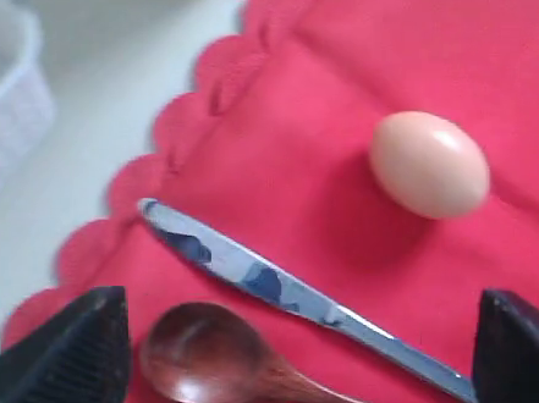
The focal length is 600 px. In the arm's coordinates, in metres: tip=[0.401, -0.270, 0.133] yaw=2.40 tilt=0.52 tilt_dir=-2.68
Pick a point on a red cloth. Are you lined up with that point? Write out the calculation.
Red cloth: at (531, 23)
Going straight down, the gripper lands at: (238, 285)
Error right in the image ≈ 0.149 m
Error up in the image ≈ 0.131 m
Image right, in the arm's axes = (cos(yaw), sin(yaw)) = (cos(2.40), sin(2.40)) = (-0.737, 0.675)
Image up, in the arm's axes = (-sin(yaw), cos(yaw)) = (-0.675, -0.737)
Move = error right · image right + error up · image up = 0.149 · (-0.737, 0.675) + 0.131 · (-0.675, -0.737) = (-0.198, 0.004) m
New position = tip + move = (0.401, -0.270) + (-0.198, 0.004) = (0.203, -0.266) m
Length of the move = √((-0.198)² + 0.004²) = 0.198 m
Lined up (within 0.02 m)? 0.198 ≥ 0.02, so no
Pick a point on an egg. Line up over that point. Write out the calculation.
Egg: at (428, 164)
Going straight down, the gripper lands at: (238, 285)
Error right in the image ≈ 0.075 m
Error up in the image ≈ 0.051 m
Image right, in the arm's axes = (cos(yaw), sin(yaw)) = (cos(2.40), sin(2.40)) = (-0.737, 0.675)
Image up, in the arm's axes = (-sin(yaw), cos(yaw)) = (-0.675, -0.737)
Move = error right · image right + error up · image up = 0.075 · (-0.737, 0.675) + 0.051 · (-0.675, -0.737) = (-0.090, 0.013) m
New position = tip + move = (0.401, -0.270) + (-0.090, 0.013) = (0.311, -0.257) m
Length of the move = √((-0.090)² + 0.013²) = 0.091 m
Lined up to begin with (within 0.02 m)? 0.091 ≥ 0.02, so no
